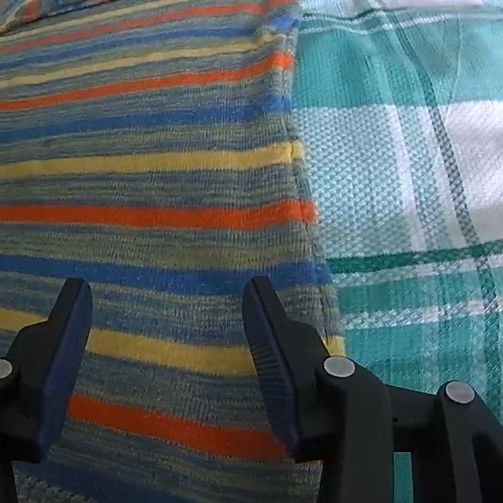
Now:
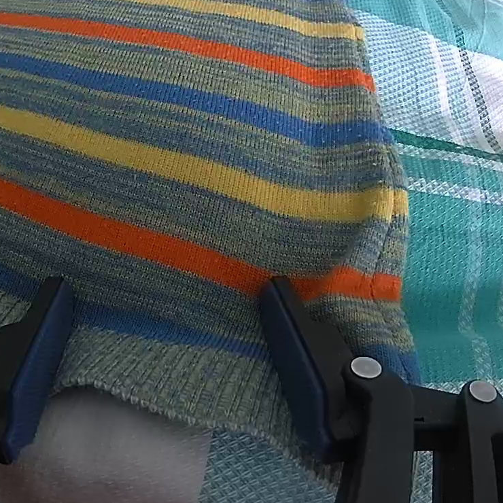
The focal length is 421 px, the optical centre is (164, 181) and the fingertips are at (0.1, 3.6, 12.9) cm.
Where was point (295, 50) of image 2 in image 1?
[226, 195]
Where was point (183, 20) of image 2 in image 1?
[118, 187]
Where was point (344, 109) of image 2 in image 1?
[276, 251]
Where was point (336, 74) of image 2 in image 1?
[269, 212]
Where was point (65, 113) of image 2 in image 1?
[21, 303]
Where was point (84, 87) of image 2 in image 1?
[37, 275]
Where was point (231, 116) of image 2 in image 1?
[160, 289]
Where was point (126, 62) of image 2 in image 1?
[69, 246]
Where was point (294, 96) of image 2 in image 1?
[224, 248]
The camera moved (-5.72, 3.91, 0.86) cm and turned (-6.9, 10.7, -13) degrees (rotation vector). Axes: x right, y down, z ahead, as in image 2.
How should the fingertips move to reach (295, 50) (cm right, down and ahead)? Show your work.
Match in image 1: (226, 195)
Lens distortion: noticeable, but triangulation still works here
Corrected for the turn = (226, 195) rotated by (6.9, -10.7, 13) degrees = (149, 149)
Parallax in x = 149 − 295 = -146 px
Pixels from centre = 149 − 164 = -15 px
Depth = (focal length × move right − pixels from centre × move ahead) ÷ parallax = (421 × (-5.72) − (-15) × 0.86) ÷ (-146) = (-2408.12 − (-12.9)) ÷ (-146) = -2395.22 ÷ (-146) = 16.4 cm
Right of the camera ≈ 5.5 cm
Down from the camera ≈ -5.5 cm
From the fingertips = (right, down, depth) − fingertips = (5.5, -5.5, 16.4) − (0.1, 3.6, 12.9) = (5.4, -9.1, 3.5) cm
Is that point where the fingertips would close? no
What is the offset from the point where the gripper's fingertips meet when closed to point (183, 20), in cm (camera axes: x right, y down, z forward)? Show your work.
Match in image 1: (118, 187)
Lens distortion: small
Corrected for the turn = (118, 187) rotated by (6.9, -10.7, 13) degrees = (41, 115)
Parallax in x = 41 − 183 = -142 px
Pixels from centre = 41 − 164 = -123 px
Depth = (focal length × move right − pixels from centre × move ahead) ÷ parallax = (421 × (-5.72) − (-123) × 0.86) ÷ (-142) = (-2408.12 − (-105.78)) ÷ (-142) = -2302.34 ÷ (-142) = 16.2 cm
Right of the camera ≈ 0.8 cm
Down from the camera ≈ -6.6 cm
From the fingertips = (right, down, depth) − fingertips = (0.8, -6.6, 16.2) − (0.1, 3.6, 12.9) = (0.7, -10.2, 3.3) cm
Is that point where the fingertips would close? no
